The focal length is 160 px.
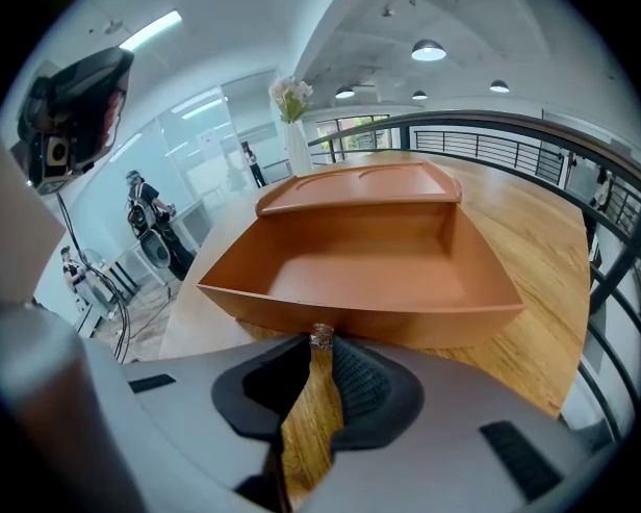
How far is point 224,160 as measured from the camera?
6.988 ft

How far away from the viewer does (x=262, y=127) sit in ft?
9.839

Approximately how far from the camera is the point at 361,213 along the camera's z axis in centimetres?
17.5

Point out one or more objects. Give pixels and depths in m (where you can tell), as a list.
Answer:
- small metal knob (322, 337)
- open drawer (360, 273): 0.164 m

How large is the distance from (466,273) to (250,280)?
227 mm

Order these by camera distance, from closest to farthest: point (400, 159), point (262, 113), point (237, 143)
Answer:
point (400, 159), point (237, 143), point (262, 113)

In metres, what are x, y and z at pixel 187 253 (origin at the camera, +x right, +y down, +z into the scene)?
(-1.677, -0.037, 1.638)

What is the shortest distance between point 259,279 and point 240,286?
0.027 metres

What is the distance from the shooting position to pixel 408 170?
0.645ft

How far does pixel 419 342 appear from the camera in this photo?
103 millimetres

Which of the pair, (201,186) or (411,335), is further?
(201,186)

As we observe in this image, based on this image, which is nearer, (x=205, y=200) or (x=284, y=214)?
(x=284, y=214)

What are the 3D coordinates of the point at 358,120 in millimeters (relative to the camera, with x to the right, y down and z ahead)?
(1324, -4755, 4361)

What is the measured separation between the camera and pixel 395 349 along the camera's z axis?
0.075m

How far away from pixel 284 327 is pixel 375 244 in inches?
5.58

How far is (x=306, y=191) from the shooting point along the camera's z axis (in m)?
0.213

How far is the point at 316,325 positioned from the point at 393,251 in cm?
12.3

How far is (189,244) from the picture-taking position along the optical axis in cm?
169.8
